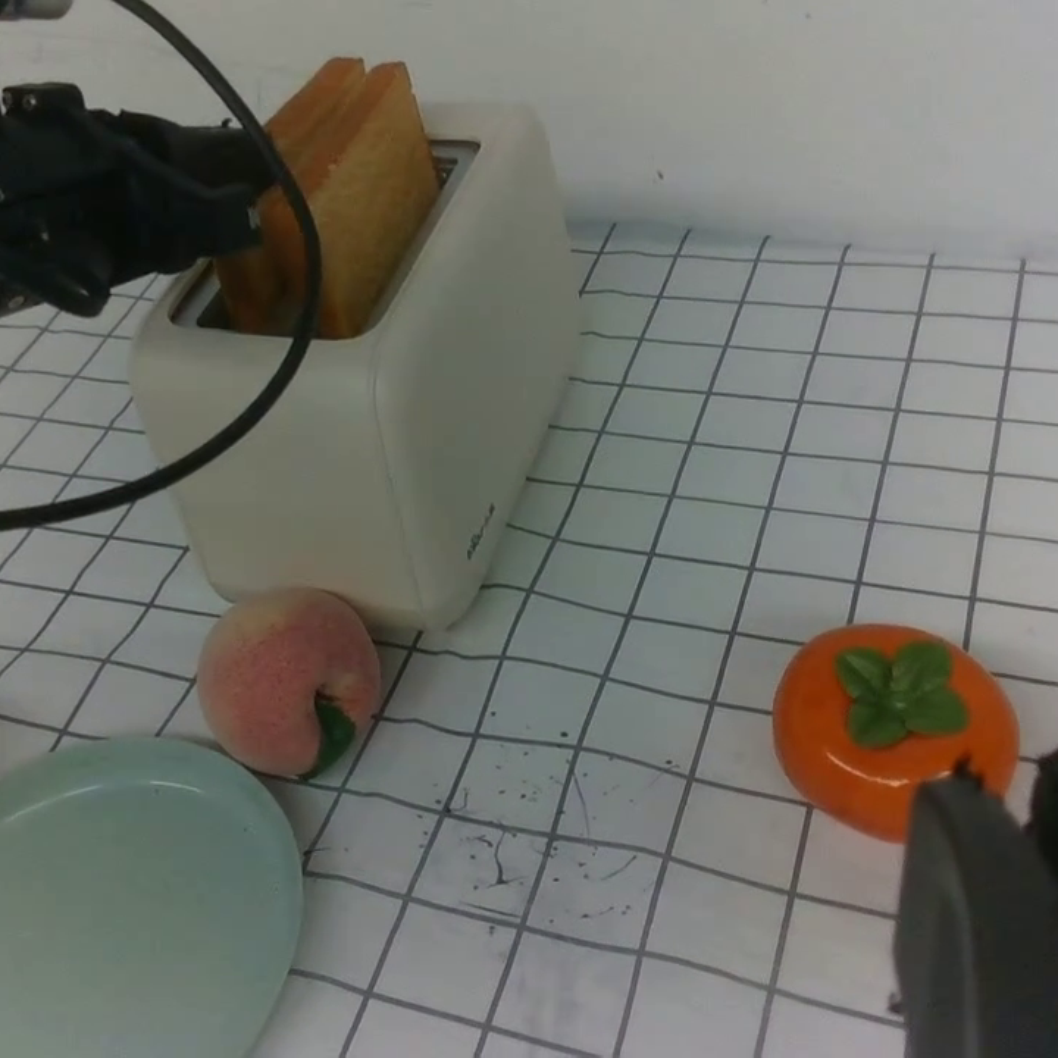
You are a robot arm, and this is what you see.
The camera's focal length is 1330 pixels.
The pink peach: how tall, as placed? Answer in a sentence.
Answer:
It stands 2.7 in high.
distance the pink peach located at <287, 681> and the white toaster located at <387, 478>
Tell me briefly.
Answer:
Around 3.7 in.
